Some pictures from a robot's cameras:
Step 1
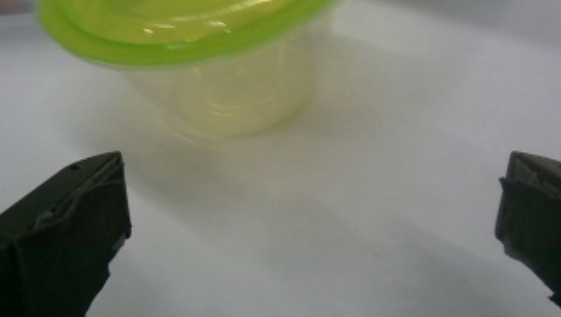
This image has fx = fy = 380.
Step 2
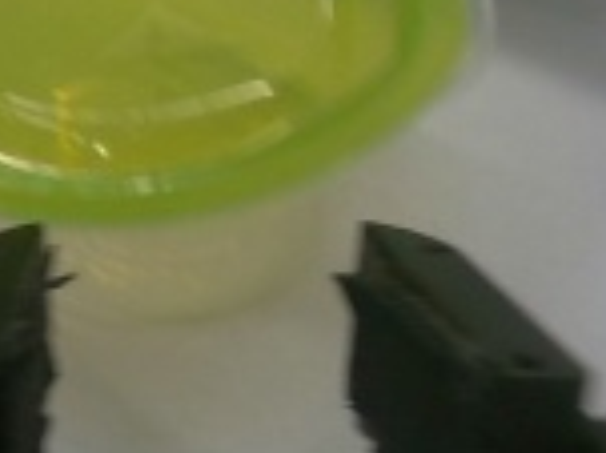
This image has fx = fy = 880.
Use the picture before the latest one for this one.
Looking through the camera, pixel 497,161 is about 0.134 m away.
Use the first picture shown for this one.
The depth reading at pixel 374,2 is 0.183 m.
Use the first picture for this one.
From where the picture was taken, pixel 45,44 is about 0.207 m away.
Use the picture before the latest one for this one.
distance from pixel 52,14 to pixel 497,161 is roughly 0.158 m
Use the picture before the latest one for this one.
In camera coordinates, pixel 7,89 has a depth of 0.194 m.
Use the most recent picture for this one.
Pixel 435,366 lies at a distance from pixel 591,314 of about 0.105 m.
